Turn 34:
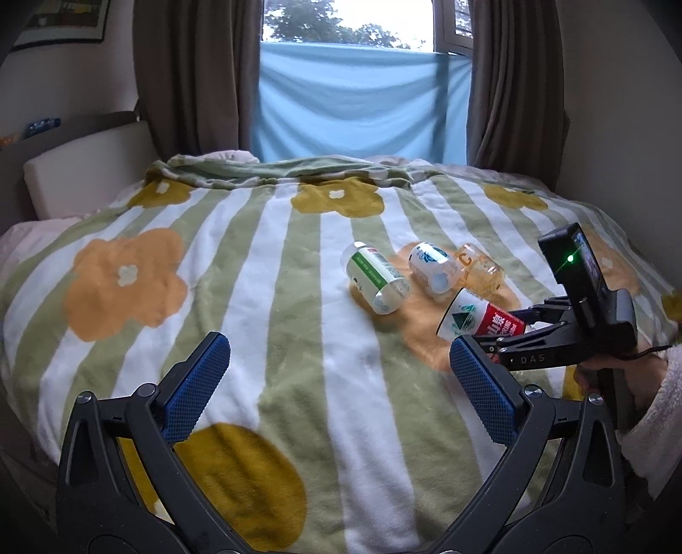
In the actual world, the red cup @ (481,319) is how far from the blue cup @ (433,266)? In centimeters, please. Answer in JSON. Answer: {"answer_cm": 15.1}
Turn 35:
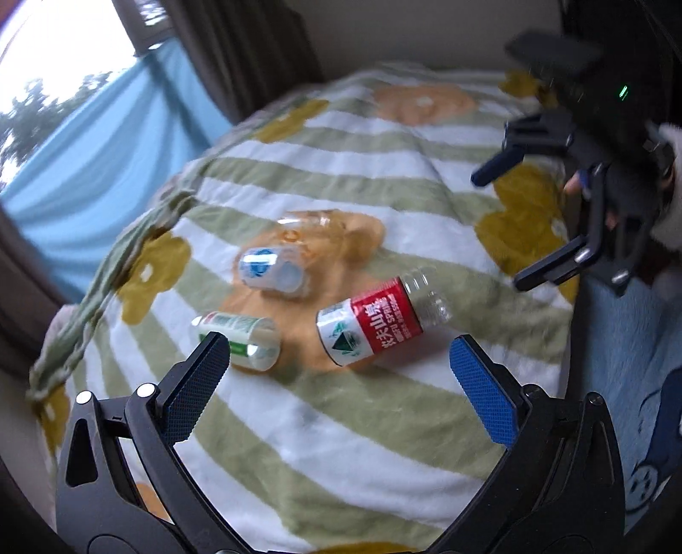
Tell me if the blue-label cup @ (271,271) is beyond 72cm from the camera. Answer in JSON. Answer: {"answer": false}
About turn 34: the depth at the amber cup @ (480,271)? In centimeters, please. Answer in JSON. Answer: {"answer_cm": 36.7}
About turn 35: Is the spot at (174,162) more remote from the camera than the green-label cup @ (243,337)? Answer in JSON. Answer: {"answer": true}
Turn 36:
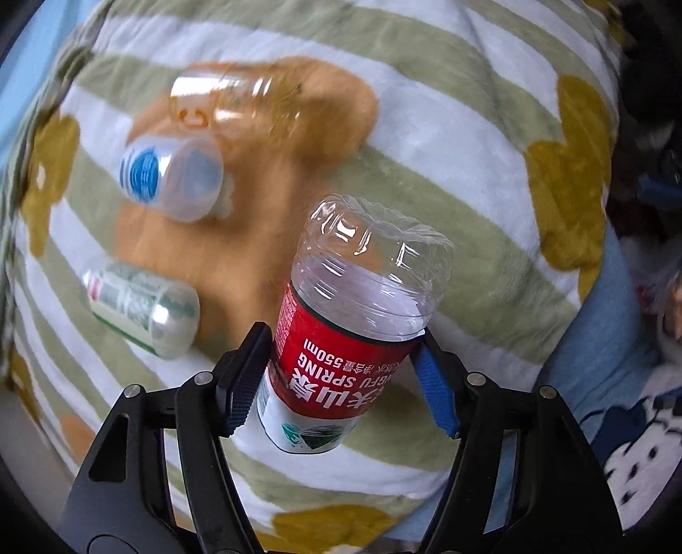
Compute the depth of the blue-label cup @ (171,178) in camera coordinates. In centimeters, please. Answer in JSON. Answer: {"answer_cm": 13.6}
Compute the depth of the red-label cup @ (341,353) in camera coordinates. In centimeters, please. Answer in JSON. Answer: {"answer_cm": 8.8}
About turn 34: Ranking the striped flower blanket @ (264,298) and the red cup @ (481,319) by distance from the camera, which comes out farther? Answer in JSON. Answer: {"answer": "striped flower blanket"}
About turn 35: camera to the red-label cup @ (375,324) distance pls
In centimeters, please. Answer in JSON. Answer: {"answer_cm": 22.7}
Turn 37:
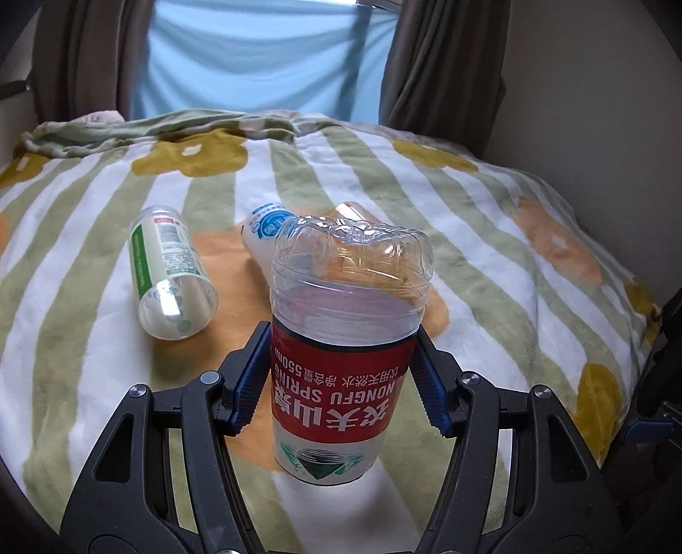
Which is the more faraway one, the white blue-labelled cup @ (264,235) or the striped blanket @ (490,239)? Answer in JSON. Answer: {"answer": "striped blanket"}
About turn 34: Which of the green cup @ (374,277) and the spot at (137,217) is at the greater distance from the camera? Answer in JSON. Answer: {"answer": "spot at (137,217)"}
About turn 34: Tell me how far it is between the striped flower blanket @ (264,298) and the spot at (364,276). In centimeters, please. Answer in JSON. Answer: {"answer_cm": 15.0}
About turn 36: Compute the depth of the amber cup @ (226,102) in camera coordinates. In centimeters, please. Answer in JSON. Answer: {"answer_cm": 12.7}
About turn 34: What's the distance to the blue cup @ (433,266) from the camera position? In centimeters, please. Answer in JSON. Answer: {"answer_cm": 38.2}
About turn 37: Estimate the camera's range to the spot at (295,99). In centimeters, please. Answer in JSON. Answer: {"answer_cm": 95.4}
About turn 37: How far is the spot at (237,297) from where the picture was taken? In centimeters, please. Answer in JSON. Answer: {"answer_cm": 21.2}
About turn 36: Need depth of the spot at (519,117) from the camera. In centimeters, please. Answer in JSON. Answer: {"answer_cm": 16.2}
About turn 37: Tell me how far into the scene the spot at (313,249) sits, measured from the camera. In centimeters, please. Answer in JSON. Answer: {"answer_cm": 7.7}
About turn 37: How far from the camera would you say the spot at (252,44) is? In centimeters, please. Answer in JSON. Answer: {"answer_cm": 73.3}
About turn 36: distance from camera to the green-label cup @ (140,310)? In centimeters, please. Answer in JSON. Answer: {"answer_cm": 13.6}
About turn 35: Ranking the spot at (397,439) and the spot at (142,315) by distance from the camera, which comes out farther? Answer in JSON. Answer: {"answer": "spot at (142,315)"}
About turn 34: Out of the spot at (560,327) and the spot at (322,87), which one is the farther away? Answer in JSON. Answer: {"answer": "spot at (322,87)"}
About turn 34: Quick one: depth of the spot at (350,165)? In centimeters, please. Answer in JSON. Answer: {"answer_cm": 78.7}
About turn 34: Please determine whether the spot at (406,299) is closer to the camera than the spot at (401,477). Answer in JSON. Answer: {"answer": false}
